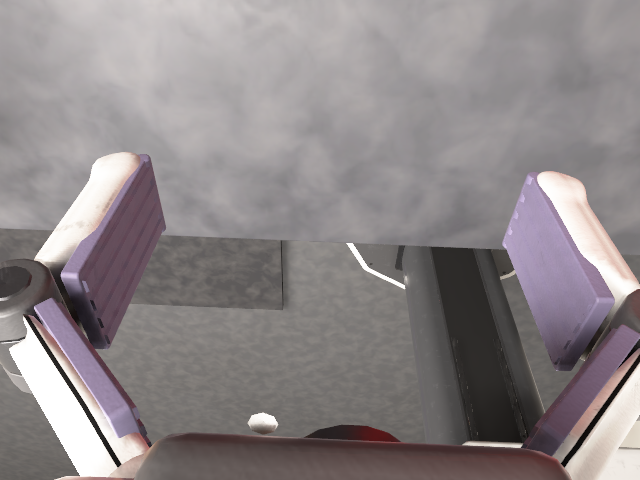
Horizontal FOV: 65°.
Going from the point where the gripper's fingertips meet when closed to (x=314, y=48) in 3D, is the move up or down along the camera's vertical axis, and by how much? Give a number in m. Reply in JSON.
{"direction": "up", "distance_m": 0.121}

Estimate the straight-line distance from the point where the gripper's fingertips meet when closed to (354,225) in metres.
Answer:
0.316

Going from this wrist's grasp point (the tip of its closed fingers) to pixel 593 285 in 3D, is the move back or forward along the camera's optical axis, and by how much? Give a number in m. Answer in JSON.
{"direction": "back", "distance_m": 0.038}

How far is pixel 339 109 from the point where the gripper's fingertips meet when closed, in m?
0.255

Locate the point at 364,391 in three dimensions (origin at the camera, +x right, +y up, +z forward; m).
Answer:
(0.198, -0.674, 2.222)

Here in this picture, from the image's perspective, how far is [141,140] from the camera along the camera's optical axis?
39.8 centimetres

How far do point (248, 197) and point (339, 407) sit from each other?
2059 mm

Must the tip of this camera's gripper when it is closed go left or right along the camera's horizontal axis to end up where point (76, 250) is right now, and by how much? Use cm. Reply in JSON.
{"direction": "left", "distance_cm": 5.3}

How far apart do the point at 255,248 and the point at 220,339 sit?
56.0cm

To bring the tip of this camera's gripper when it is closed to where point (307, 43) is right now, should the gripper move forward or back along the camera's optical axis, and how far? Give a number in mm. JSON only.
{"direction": "forward", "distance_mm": 207}

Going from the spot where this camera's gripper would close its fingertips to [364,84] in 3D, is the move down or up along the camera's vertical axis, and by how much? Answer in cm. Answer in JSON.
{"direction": "up", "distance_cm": 10.1}

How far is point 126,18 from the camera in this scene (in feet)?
1.101

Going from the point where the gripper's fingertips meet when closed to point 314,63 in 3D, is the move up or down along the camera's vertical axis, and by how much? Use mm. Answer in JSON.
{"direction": "up", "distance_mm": 113}

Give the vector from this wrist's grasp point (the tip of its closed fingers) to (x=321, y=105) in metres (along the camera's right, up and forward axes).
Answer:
(-0.003, 0.089, 0.238)

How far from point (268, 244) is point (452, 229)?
1.196 m

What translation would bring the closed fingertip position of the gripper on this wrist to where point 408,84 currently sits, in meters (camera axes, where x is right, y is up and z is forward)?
(0.059, 0.101, 0.225)

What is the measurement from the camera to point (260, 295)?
1776mm

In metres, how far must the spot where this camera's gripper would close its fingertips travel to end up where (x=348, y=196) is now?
0.295

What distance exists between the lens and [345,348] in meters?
2.015

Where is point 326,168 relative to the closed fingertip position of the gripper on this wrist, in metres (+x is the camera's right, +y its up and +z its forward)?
(0.001, 0.048, 0.275)
